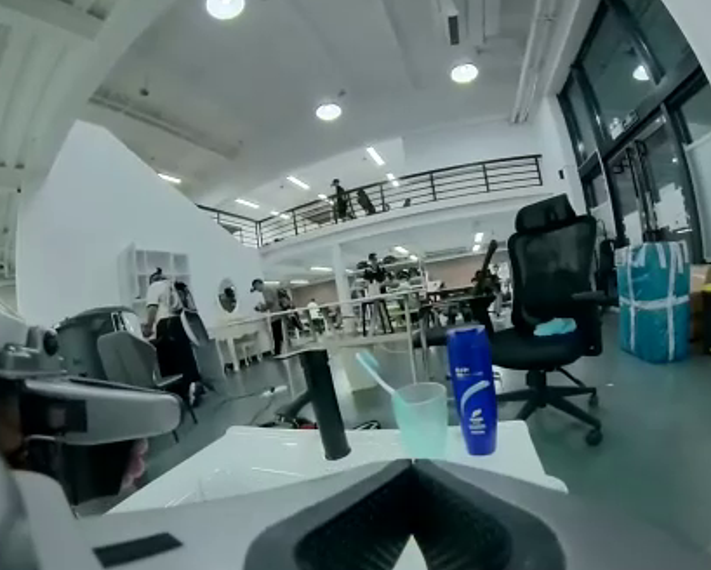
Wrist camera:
Input: What's the camera depth reading for the bottle? Answer in a sentence.
Output: The camera sees the bottle at a depth of 0.9 ft.
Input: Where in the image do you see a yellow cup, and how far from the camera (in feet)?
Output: This photo doesn't show any yellow cup.
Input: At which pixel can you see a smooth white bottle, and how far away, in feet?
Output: I don't see a smooth white bottle.
Input: Where along the depth axis is pixel <327, 261>, counting from the camera? Answer in a sentence.
Output: In this image, the depth of pixel <327, 261> is roughly 21.8 ft.
Input: How far does the camera sit from pixel <569, 122>? Answer in a sentence.
Output: Judging by eye, pixel <569, 122> is 11.8 ft from the camera.
